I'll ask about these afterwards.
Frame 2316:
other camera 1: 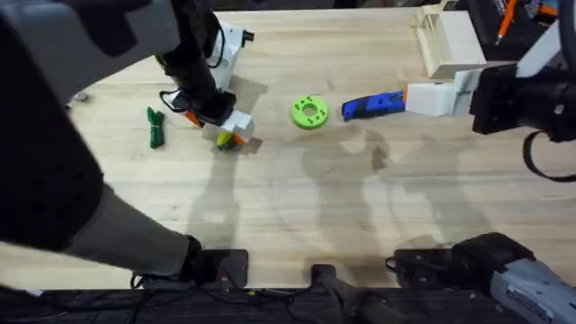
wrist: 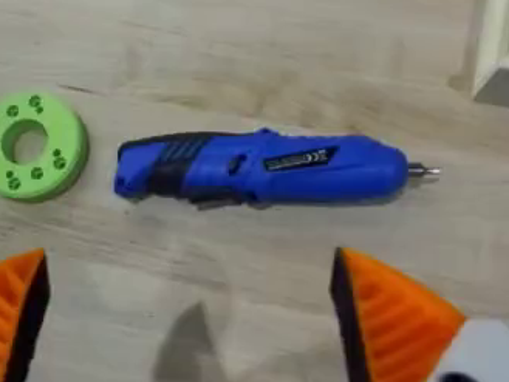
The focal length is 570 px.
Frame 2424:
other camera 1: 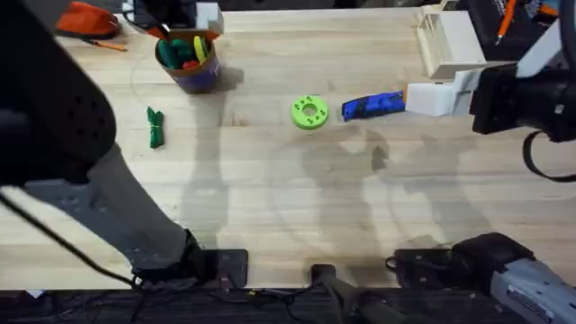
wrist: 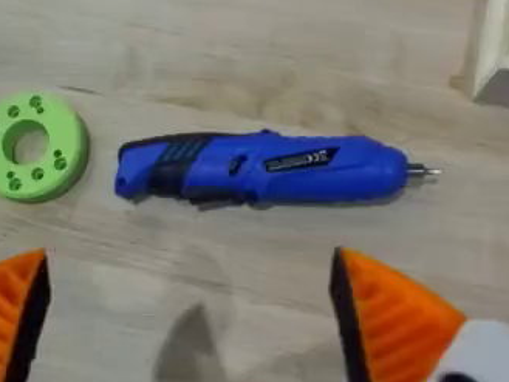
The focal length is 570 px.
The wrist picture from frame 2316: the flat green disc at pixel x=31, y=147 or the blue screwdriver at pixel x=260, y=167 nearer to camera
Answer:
The blue screwdriver.
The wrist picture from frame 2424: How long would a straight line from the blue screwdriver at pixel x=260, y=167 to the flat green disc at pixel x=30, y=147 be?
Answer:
191 mm.
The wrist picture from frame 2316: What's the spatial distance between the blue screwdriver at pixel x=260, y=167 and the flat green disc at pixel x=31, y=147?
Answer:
189 mm.
